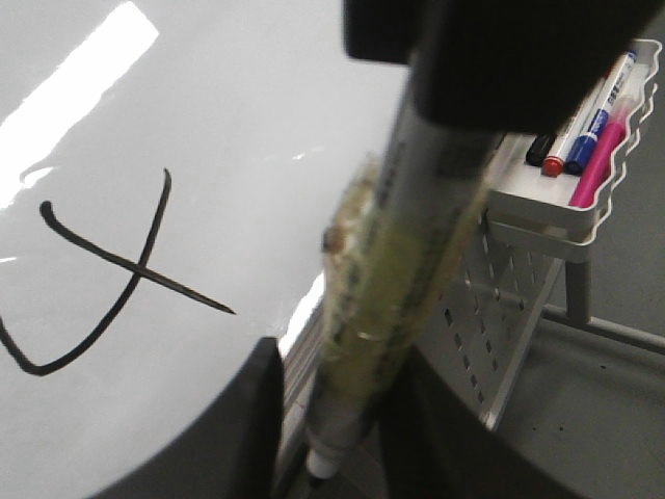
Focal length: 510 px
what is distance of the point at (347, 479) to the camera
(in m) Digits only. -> 0.150
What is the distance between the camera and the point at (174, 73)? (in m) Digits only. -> 0.211
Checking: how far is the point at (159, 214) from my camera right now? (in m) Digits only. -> 0.195
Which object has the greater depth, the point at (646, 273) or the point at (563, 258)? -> point at (646, 273)
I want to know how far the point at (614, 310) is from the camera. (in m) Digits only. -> 1.150
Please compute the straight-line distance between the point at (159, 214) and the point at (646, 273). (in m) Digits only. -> 1.259
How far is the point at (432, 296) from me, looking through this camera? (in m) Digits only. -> 0.086
